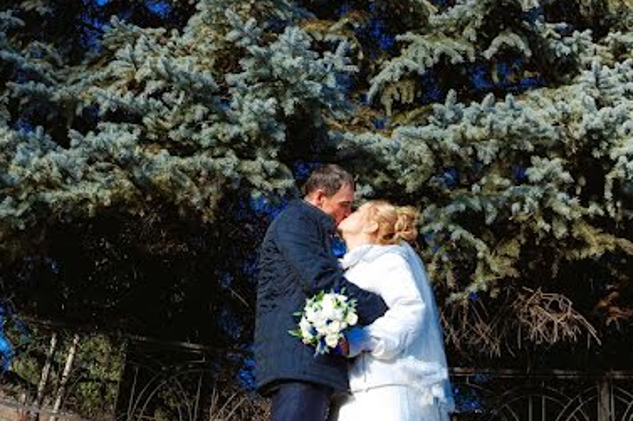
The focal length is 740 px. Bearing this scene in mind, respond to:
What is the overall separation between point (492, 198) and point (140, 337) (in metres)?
3.01

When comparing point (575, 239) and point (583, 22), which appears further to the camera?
point (583, 22)

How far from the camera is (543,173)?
15.8 feet

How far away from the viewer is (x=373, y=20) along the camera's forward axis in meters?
6.59

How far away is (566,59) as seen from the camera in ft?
20.3

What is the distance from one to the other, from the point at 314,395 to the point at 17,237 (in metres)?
2.88

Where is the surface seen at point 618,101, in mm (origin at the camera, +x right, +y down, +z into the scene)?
(2202, -805, 5348)

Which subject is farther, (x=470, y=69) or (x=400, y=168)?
(x=470, y=69)

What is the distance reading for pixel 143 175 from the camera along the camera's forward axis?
16.6 ft

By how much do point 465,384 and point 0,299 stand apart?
4342mm

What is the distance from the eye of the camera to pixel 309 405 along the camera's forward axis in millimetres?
3755

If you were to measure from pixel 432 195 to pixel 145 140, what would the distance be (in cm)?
219

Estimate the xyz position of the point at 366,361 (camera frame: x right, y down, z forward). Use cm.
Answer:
(26, 78, 395)

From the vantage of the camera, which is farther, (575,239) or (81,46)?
(81,46)

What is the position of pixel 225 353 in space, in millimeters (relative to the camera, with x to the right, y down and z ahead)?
(-750, 1167, 6279)

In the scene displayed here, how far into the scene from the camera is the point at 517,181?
216 inches

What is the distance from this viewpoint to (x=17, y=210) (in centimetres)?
514

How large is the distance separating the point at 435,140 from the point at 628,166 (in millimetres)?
1269

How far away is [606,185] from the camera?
496 centimetres

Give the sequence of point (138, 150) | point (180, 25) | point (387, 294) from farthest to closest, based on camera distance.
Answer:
1. point (180, 25)
2. point (138, 150)
3. point (387, 294)

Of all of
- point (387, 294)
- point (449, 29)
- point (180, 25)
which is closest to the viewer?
point (387, 294)

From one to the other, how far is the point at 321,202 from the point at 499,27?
2813 mm

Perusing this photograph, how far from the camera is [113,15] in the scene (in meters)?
7.19
